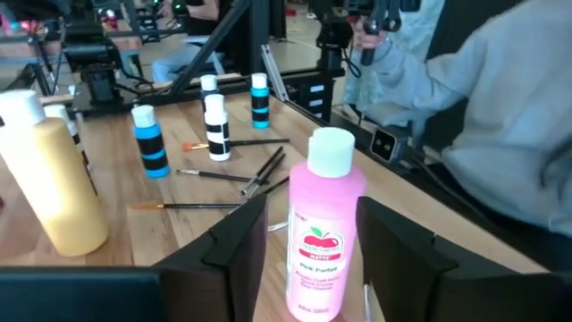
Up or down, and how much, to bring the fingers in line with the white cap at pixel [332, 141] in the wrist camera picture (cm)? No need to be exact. 1 cm up
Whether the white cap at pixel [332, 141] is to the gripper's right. yes
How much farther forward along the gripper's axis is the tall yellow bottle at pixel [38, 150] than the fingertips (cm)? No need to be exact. ~13 cm
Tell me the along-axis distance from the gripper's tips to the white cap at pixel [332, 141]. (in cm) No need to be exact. ~7 cm
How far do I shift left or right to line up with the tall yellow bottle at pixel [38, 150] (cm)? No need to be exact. 22 cm left
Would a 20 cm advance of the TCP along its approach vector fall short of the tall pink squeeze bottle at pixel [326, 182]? no
